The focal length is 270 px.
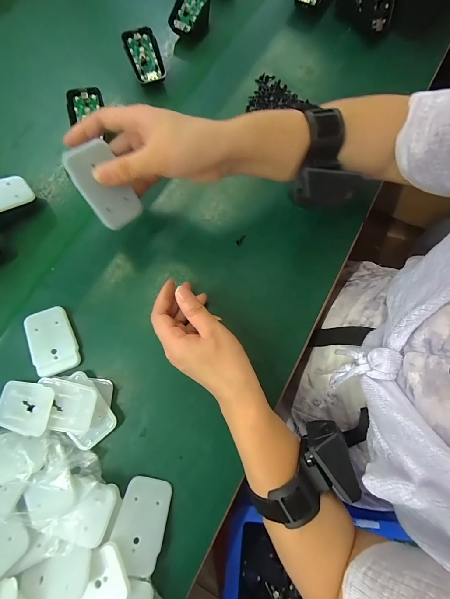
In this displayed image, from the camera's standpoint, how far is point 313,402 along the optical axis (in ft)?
1.111

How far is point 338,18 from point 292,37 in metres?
0.083

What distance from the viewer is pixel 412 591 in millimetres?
171

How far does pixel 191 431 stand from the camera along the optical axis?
28.7 cm

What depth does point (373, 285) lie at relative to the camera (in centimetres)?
35.5

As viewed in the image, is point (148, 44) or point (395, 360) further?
point (148, 44)

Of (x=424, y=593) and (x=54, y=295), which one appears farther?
(x=54, y=295)

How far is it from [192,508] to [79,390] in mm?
159

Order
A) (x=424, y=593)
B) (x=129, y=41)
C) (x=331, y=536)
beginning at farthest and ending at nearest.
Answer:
(x=129, y=41) → (x=331, y=536) → (x=424, y=593)

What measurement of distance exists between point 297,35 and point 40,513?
27.01 inches

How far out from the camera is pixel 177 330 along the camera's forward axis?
0.245 metres

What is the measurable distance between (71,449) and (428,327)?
13.07 inches

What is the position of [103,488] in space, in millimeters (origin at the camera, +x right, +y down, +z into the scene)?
(-110, 172, 242)

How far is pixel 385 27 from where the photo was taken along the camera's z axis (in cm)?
40.9

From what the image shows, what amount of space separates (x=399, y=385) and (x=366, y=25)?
0.524m

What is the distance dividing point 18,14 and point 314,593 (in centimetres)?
92.7

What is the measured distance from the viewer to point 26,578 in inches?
8.75

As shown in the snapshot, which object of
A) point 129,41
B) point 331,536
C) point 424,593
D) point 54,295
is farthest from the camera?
point 129,41

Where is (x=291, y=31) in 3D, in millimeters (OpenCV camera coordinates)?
(105, -420, 417)

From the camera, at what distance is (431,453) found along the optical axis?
16.6cm

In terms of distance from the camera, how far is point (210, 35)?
0.418 metres

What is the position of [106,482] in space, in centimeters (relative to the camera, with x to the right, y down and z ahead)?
(-11.3, 17.5, 25.4)

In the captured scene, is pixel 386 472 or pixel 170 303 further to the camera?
pixel 170 303
